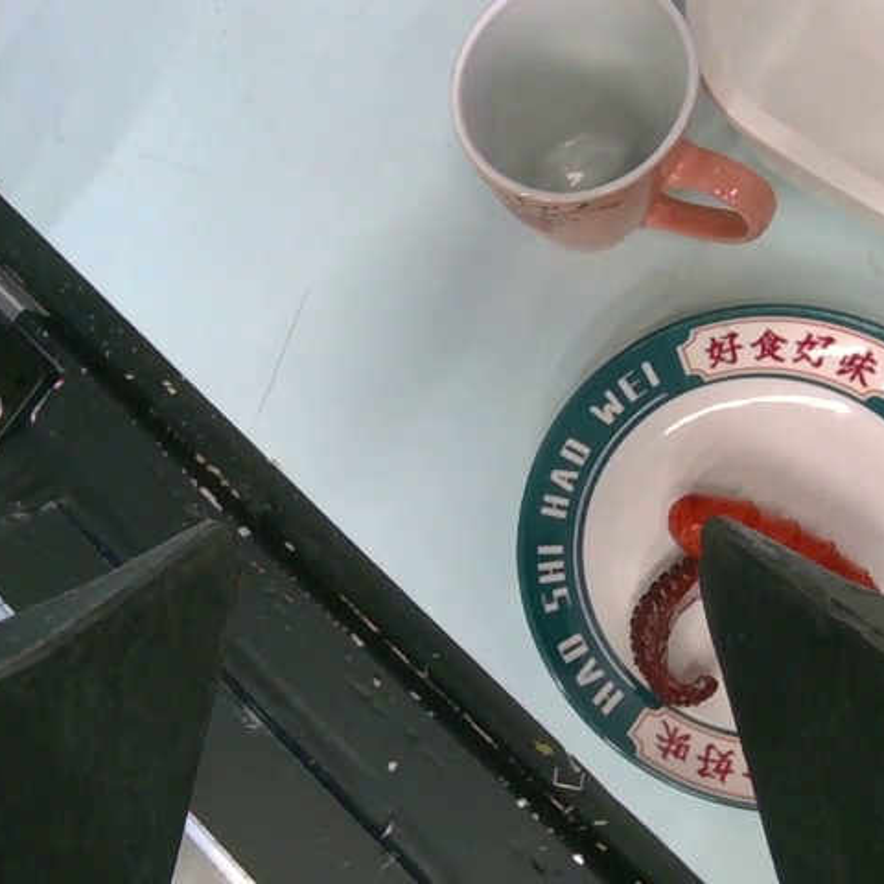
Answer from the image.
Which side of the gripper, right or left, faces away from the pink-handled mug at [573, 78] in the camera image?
left
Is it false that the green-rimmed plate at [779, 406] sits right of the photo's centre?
no
